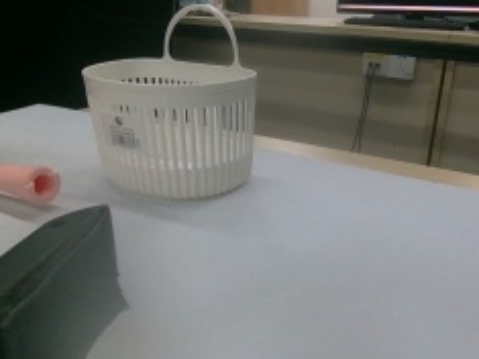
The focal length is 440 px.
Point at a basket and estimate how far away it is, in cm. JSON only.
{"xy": [172, 107], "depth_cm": 34.4}
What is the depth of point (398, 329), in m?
0.243
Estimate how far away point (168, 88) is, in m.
0.337
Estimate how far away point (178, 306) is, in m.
0.256
